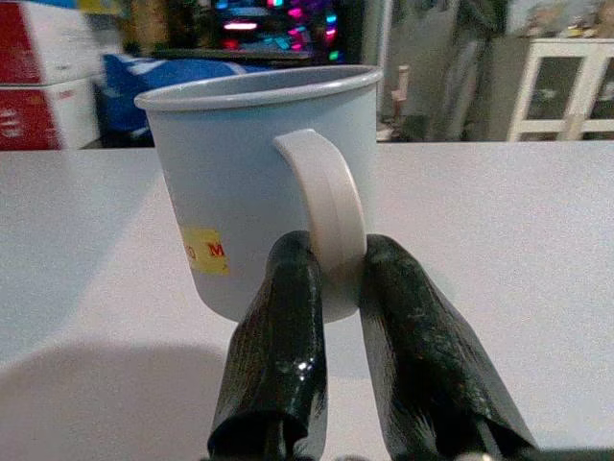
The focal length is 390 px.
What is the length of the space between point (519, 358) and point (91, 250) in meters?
0.315

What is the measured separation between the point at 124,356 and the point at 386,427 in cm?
18.8

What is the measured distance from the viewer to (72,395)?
19.2 centimetres

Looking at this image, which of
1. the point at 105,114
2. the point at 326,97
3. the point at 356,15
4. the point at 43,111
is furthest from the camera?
the point at 356,15

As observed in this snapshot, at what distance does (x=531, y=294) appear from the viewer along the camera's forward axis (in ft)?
0.875

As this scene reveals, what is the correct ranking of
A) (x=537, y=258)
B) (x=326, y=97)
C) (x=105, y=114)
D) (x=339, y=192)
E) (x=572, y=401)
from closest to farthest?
(x=339, y=192) → (x=326, y=97) → (x=572, y=401) → (x=537, y=258) → (x=105, y=114)

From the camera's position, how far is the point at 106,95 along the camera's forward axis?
659 millimetres

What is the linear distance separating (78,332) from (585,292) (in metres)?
0.333

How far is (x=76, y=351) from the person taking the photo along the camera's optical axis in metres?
0.218

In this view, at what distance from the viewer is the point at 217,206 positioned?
0.121m

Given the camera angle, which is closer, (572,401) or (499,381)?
(499,381)

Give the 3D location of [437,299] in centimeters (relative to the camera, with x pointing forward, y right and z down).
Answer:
(7.0, 2.4, 1.3)

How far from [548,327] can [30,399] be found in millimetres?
288

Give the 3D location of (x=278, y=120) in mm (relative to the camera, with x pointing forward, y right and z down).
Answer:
(103, -7, -28)

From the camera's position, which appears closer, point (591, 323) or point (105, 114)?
point (591, 323)

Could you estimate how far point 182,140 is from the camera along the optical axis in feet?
0.381

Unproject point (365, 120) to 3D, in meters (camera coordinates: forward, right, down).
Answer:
(0.122, 0.019, -0.033)

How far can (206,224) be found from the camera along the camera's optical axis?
0.129 m

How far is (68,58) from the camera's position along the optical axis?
62.6 centimetres

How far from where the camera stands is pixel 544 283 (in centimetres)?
27.8

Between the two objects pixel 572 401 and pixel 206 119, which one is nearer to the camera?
pixel 206 119

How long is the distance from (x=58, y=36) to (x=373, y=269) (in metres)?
0.720

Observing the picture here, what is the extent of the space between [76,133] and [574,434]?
0.724 metres
